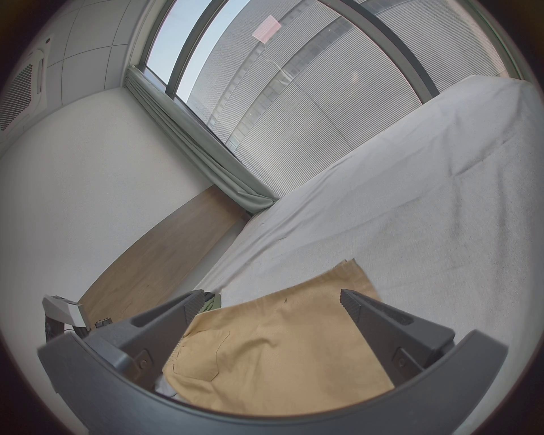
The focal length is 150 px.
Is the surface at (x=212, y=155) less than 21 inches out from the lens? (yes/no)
No.

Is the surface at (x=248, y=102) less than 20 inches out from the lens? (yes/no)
No.

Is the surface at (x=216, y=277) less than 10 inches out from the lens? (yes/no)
No.

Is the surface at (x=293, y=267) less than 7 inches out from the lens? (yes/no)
No.

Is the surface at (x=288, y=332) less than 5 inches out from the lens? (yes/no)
No.

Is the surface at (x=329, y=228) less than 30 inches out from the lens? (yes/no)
Yes.

